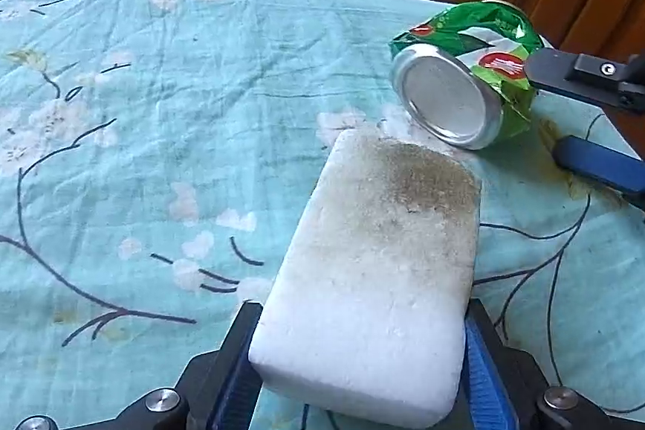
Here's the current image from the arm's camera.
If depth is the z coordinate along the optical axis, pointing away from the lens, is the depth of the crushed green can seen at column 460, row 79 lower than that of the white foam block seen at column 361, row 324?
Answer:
no
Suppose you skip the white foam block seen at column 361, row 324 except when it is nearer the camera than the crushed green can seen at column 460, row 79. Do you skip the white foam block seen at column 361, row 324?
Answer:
no
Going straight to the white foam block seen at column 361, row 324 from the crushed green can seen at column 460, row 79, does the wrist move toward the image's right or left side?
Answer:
left
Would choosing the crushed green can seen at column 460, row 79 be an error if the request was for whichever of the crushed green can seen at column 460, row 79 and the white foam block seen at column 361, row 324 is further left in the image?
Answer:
yes
